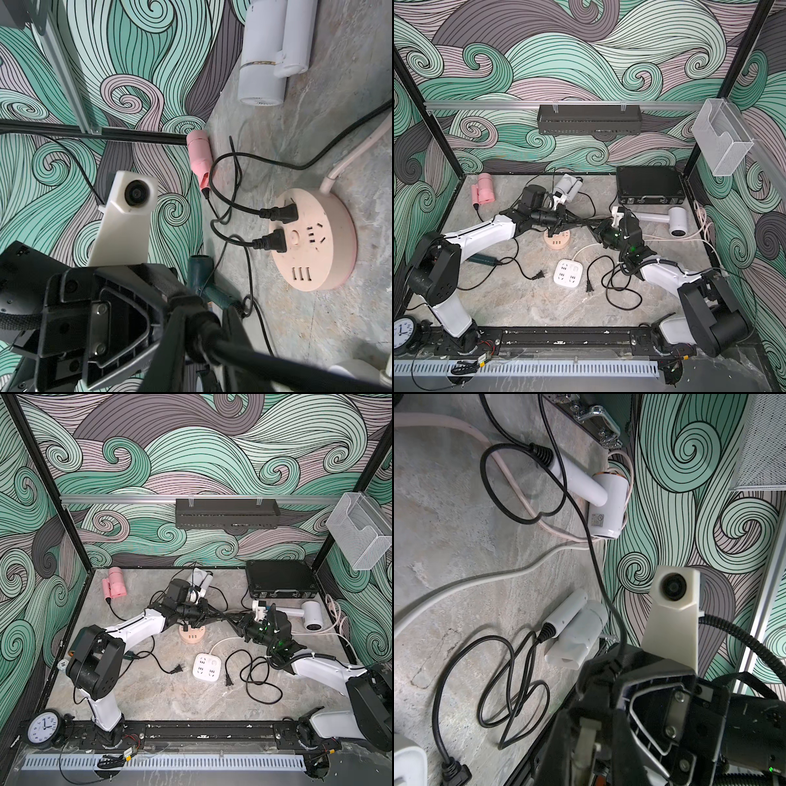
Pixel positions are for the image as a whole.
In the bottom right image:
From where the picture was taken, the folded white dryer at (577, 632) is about 40.2 centimeters away.
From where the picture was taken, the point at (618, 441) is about 42.5 centimeters away.
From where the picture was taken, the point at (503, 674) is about 30.1 centimeters away.
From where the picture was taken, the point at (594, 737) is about 8.9 centimeters away.
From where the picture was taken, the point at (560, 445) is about 34.5 centimeters away.
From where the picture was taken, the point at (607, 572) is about 69.3 centimeters away.
